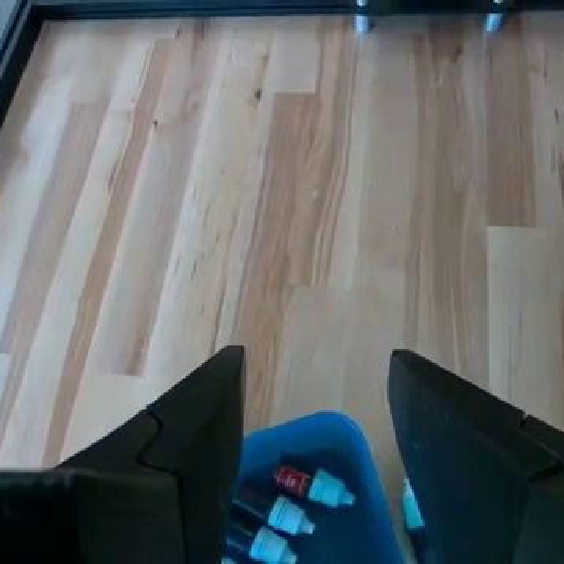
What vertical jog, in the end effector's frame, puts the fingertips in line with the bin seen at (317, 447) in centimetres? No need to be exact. Target offset 13 centimeters down.
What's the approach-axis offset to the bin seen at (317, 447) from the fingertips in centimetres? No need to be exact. About 15 centimeters along the axis.
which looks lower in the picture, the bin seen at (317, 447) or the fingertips In the picture, the bin seen at (317, 447) appears lower than the fingertips.
